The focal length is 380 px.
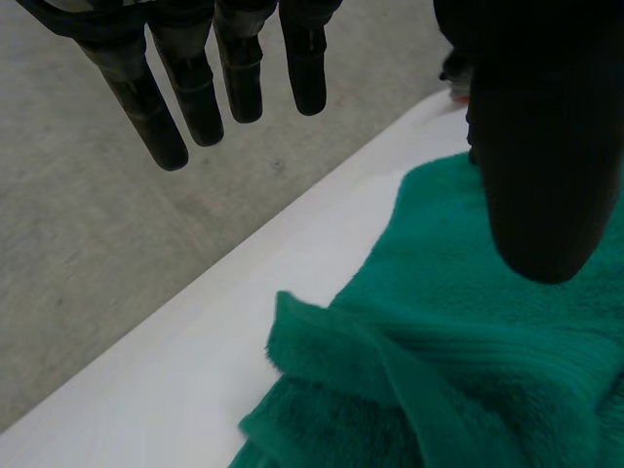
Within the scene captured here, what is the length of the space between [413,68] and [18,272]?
0.884 metres

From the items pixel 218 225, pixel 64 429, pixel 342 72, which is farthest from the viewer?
pixel 342 72

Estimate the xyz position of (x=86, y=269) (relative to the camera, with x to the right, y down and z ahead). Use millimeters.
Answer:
(-341, 49, 571)

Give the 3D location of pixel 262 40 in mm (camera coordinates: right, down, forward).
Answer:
(-93, -365, 705)

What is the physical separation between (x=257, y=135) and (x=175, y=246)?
250 millimetres

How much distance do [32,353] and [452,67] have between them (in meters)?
0.748

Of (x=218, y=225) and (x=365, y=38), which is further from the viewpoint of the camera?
(x=365, y=38)

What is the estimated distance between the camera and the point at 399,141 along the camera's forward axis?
68.3cm

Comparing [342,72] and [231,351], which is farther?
[342,72]

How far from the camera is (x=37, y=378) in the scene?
0.543m

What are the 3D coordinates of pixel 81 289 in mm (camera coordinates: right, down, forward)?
(-346, 78, 568)

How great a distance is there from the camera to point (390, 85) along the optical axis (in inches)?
34.45

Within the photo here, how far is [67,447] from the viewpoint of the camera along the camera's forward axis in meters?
0.389

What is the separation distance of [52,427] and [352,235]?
0.423m

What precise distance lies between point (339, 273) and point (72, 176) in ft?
1.433

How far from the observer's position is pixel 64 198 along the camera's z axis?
554 mm

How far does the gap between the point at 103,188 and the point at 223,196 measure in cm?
18.8

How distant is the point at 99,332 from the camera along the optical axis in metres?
0.583

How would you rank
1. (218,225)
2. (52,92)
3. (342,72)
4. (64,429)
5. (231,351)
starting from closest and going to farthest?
1. (231,351)
2. (64,429)
3. (52,92)
4. (218,225)
5. (342,72)

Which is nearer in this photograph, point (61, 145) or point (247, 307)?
point (247, 307)

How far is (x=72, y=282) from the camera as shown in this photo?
56.2 centimetres

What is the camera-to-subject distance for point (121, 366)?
496mm

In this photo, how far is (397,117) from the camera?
0.890 meters
